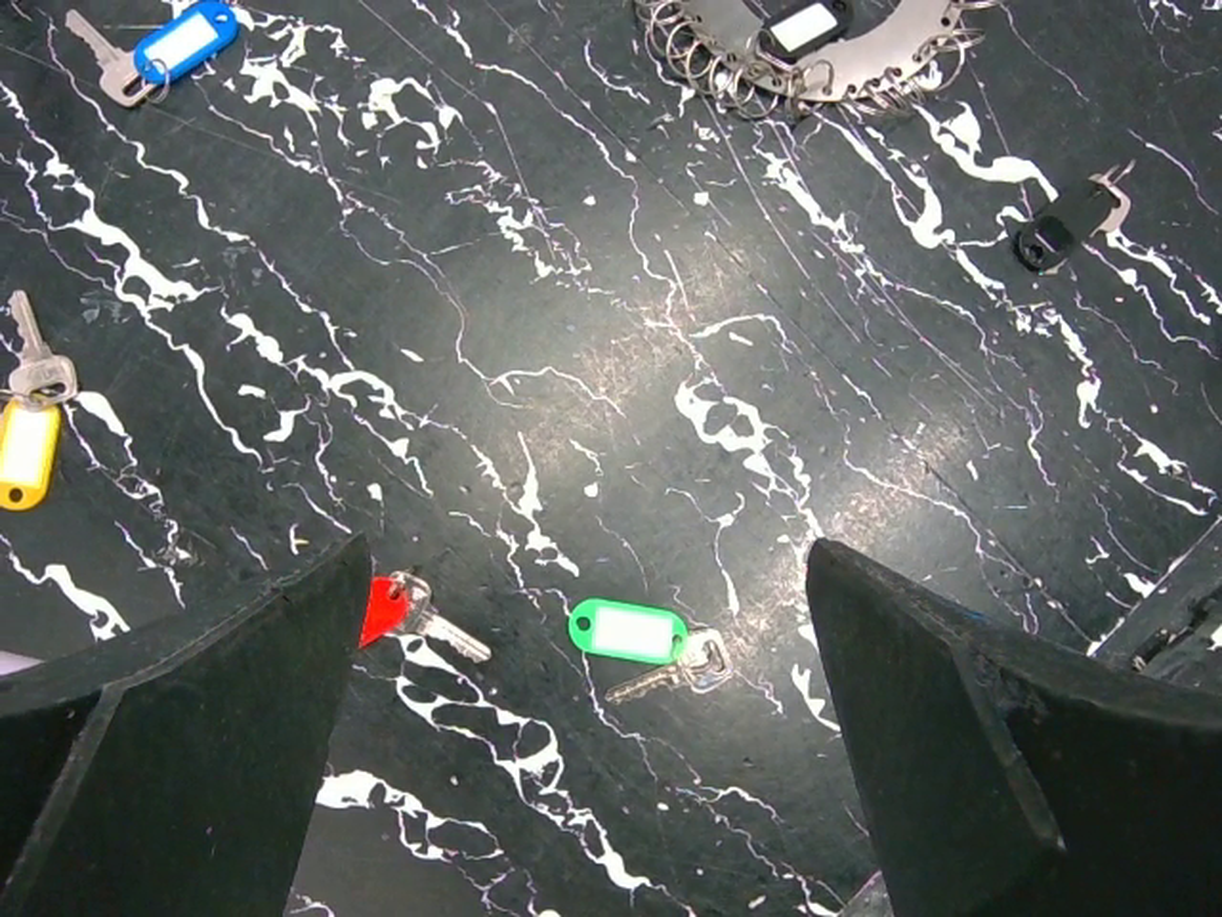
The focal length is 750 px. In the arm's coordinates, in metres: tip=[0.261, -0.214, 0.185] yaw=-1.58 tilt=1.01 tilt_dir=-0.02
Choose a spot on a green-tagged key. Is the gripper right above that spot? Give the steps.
Green-tagged key: pixel (604, 629)
Spot straight below the gripper: (578, 561)
Offset right in the picture ≈ 0.010 m
Offset up in the picture ≈ -0.027 m
Picture right, in the arm's axes = (cos(yaw), sin(yaw)) = (cos(-1.58), sin(-1.58)) = (-0.009, -1.000)
Picture up, in the arm's axes = (-sin(yaw), cos(yaw)) = (1.000, -0.009)
Move = offset right × picture right + offset up × picture up = 0.010 × (-0.009, -1.000) + (-0.027) × (1.000, -0.009) = (-0.027, -0.010) m
New position = tip + move = (0.261, -0.214) + (-0.027, -0.010) = (0.234, -0.224) m
Distance to move = √((-0.027)² + (-0.010)²) = 0.029 m
Lined up (within 0.02 m)? 0.029 ≥ 0.02, so no
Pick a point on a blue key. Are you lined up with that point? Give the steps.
Blue key: pixel (193, 37)
Spot straight below the gripper: (578, 561)
Offset right in the picture ≈ -0.174 m
Offset up in the picture ≈ 0.226 m
Picture right, in the arm's axes = (cos(yaw), sin(yaw)) = (cos(-1.58), sin(-1.58)) = (-0.009, -1.000)
Picture up, in the arm's axes = (-sin(yaw), cos(yaw)) = (1.000, -0.009)
Move = offset right × picture right + offset up × picture up = -0.174 × (-0.009, -1.000) + 0.226 × (1.000, -0.009) = (0.228, 0.172) m
New position = tip + move = (0.261, -0.214) + (0.228, 0.172) = (0.489, -0.042) m
Distance to move = √(0.228² + 0.172²) = 0.286 m
Lined up (within 0.02 m)? 0.286 ≥ 0.02, so no
